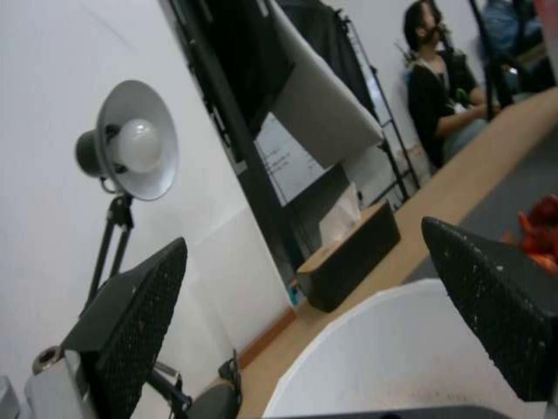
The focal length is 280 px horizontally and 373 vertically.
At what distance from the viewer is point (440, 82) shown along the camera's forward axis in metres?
1.90

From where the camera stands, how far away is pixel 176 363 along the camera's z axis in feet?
2.19

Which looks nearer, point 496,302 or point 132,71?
point 496,302

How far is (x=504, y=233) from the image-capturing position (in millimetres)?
487

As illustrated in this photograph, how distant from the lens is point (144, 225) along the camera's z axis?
0.65 m

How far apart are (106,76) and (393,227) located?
703 millimetres

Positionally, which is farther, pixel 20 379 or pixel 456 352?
pixel 20 379

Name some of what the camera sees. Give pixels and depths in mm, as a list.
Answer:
- container (395, 355): 315 mm

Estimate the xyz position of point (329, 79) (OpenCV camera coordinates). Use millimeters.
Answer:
(164, -315, 922)

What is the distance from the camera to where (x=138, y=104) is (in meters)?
0.43

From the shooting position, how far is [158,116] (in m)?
0.45

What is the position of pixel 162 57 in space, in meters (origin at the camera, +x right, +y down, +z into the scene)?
(-0.272, -0.266, 0.665)

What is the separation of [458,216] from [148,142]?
2.091 ft

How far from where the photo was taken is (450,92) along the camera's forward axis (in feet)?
6.30

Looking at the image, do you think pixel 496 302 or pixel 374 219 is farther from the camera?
pixel 374 219

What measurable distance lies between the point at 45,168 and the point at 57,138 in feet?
0.17

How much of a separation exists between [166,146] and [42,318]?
425mm

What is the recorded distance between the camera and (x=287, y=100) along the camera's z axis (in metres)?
1.17
